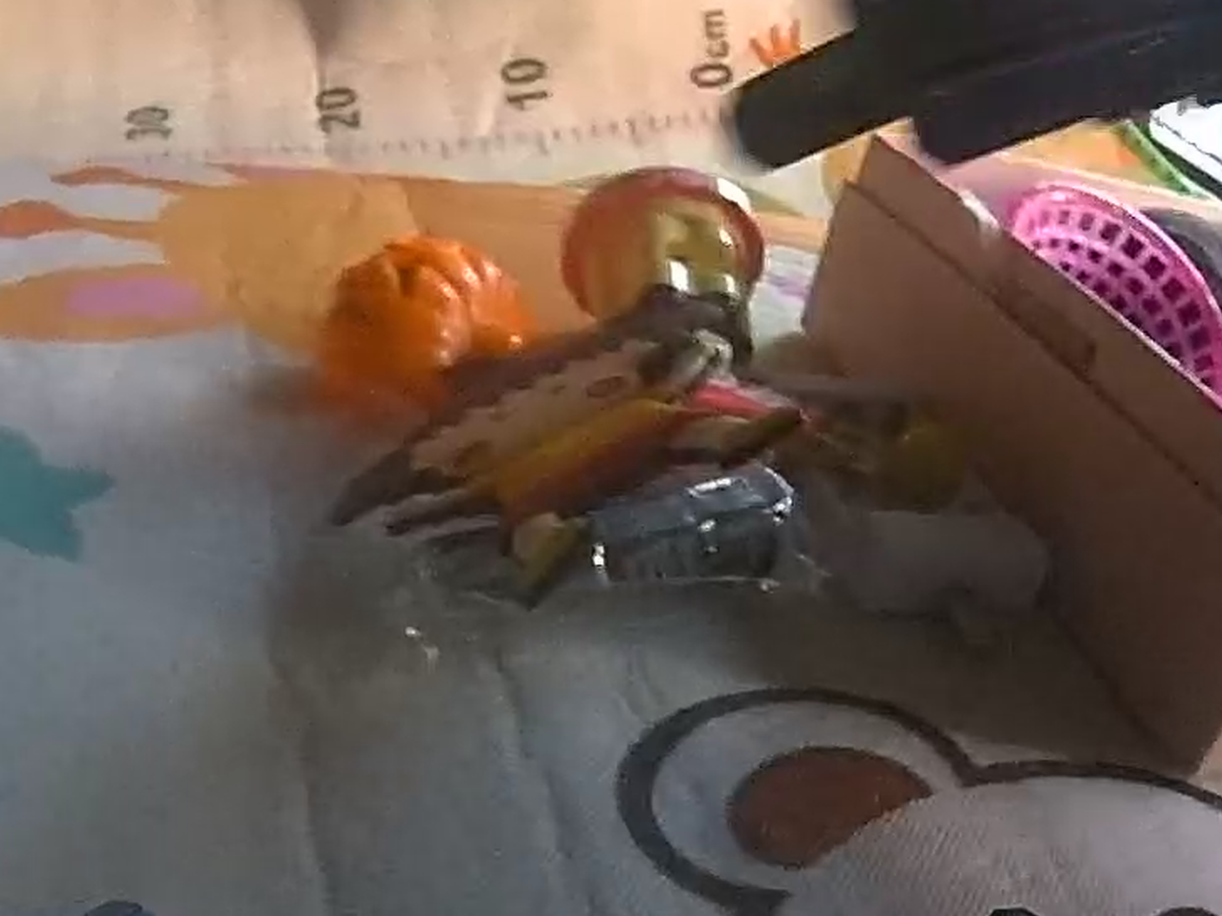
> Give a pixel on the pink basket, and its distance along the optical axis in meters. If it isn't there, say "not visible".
column 1132, row 279, 0.33 meters
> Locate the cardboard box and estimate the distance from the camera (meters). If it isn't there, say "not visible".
column 1115, row 464, 0.26 meters
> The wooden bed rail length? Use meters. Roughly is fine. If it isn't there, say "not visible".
not visible
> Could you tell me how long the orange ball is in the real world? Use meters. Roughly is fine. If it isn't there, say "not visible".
0.05 meters
